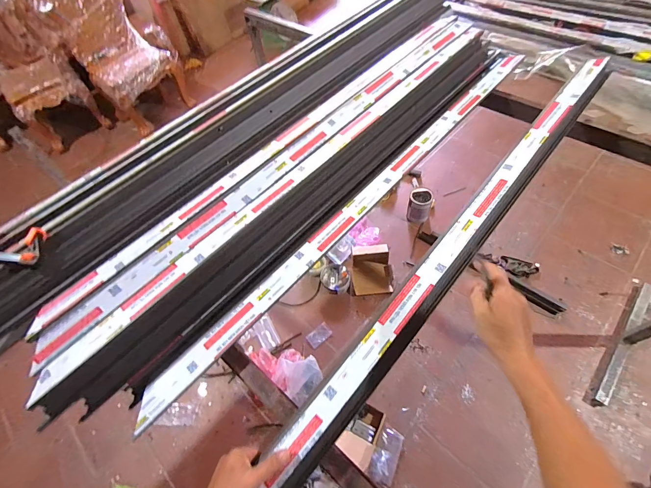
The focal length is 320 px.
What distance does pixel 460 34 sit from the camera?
3.274 feet

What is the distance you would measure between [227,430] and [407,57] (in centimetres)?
153.0

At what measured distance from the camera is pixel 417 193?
5.691 feet

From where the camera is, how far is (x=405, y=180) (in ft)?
6.365

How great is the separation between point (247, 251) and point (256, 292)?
90mm

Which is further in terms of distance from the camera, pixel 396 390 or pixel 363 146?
pixel 396 390

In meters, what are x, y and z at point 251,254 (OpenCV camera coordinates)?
(-0.159, 0.022, 0.684)

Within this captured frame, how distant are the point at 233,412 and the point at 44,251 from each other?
98.0cm

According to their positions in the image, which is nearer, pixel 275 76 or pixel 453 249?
pixel 453 249

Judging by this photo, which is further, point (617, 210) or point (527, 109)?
point (617, 210)

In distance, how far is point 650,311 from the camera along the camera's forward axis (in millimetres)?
1379

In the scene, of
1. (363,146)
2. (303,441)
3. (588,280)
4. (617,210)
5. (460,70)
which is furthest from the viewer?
(617,210)

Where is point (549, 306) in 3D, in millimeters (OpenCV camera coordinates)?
(1044, 291, 1480)

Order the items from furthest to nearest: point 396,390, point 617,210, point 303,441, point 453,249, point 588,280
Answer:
1. point 617,210
2. point 588,280
3. point 396,390
4. point 453,249
5. point 303,441

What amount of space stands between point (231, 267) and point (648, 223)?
212.1cm

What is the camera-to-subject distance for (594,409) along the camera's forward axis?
1262 mm

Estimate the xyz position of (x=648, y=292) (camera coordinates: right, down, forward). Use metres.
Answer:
(1.441, 0.218, 1.419)

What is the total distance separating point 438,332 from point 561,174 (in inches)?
52.03

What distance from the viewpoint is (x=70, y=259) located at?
70.9cm

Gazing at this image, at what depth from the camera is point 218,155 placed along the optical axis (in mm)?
885

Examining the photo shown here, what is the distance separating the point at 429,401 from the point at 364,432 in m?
0.295

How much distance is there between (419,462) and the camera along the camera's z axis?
3.934 ft

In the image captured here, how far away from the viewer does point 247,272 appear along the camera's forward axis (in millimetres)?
695
